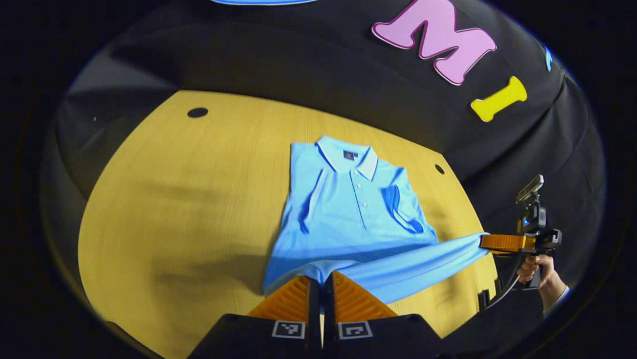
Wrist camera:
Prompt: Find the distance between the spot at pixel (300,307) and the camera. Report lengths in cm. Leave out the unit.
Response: 8.3

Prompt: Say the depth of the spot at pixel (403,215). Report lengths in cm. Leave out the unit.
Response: 37.1

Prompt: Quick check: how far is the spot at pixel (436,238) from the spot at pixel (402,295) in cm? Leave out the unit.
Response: 27.6

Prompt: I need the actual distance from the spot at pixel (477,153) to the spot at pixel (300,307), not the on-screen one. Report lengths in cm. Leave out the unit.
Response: 98.2

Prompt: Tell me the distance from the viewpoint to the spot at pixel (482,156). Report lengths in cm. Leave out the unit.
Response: 64.9

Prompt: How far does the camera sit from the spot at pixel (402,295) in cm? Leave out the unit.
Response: 15.5

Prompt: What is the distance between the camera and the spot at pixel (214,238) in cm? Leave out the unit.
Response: 22.0

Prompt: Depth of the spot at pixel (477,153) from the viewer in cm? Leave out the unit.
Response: 65.9

